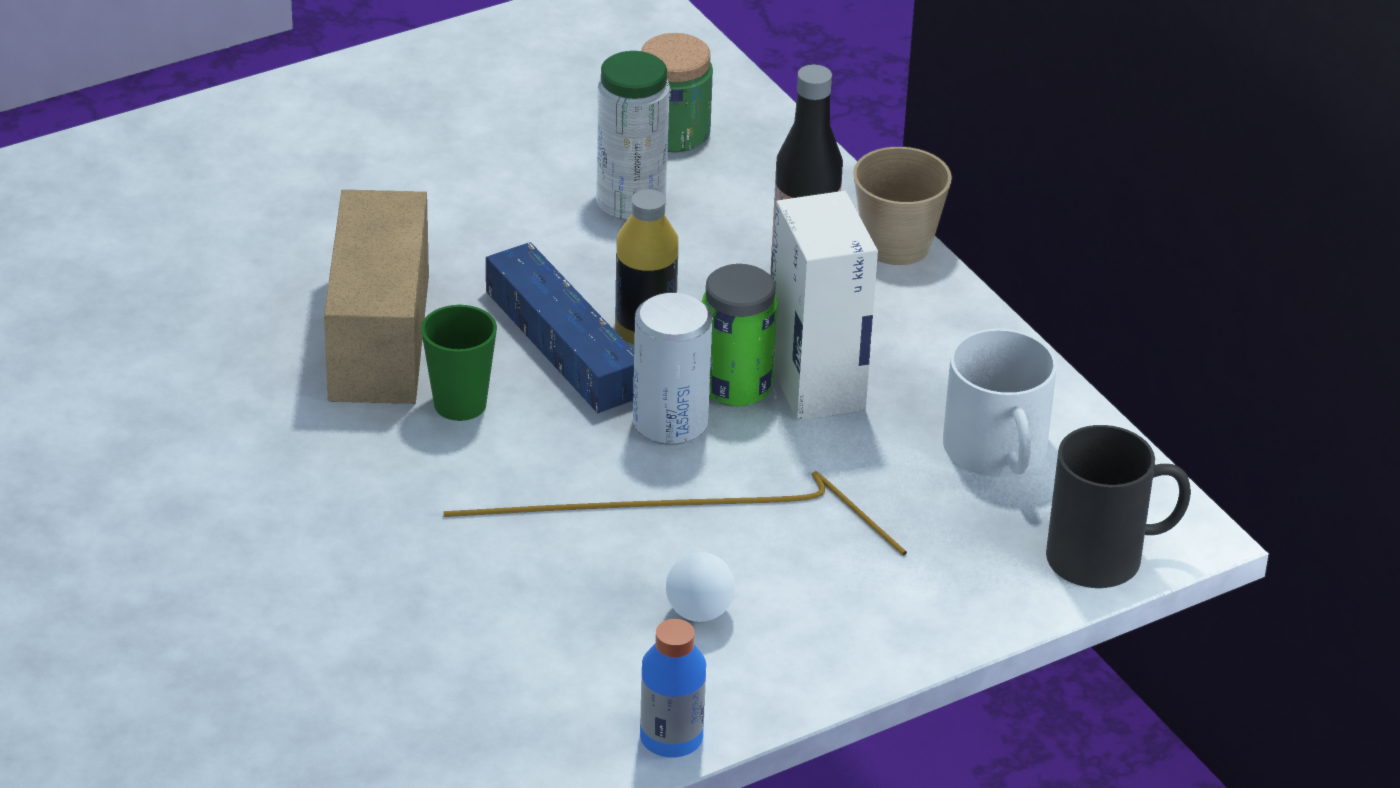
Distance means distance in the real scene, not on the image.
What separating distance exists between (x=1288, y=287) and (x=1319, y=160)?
16.1cm

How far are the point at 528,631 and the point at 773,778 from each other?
102.0cm

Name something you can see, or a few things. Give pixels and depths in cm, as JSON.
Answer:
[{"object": "jar", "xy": [741, 333], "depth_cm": 309.2}, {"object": "can", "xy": [672, 368], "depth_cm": 304.8}]

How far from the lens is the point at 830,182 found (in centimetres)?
319.3

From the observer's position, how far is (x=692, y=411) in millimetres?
3085

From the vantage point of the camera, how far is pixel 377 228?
125.06 inches

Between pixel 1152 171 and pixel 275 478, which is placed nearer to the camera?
pixel 275 478

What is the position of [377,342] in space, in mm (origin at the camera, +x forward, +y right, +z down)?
(3096, -280, -45)

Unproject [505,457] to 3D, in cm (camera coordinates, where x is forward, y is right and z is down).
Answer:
(308.7, -16.8, 5.5)

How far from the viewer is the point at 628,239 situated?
3154mm

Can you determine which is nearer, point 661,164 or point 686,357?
point 686,357

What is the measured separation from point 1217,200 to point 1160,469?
2.215ft

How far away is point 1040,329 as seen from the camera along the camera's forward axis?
12.947ft

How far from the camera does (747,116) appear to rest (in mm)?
3500

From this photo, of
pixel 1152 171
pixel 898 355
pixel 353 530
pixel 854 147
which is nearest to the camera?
pixel 353 530

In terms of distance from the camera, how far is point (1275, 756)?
3788mm

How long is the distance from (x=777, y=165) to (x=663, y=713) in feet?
2.057

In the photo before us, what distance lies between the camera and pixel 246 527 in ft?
9.863
